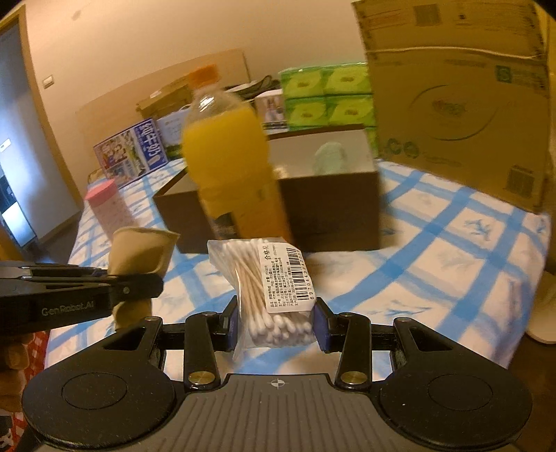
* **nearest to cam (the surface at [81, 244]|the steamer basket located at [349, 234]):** not in this picture
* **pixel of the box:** [334, 212]
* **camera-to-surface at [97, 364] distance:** 5.2 cm
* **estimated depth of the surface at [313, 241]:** 36.5 cm
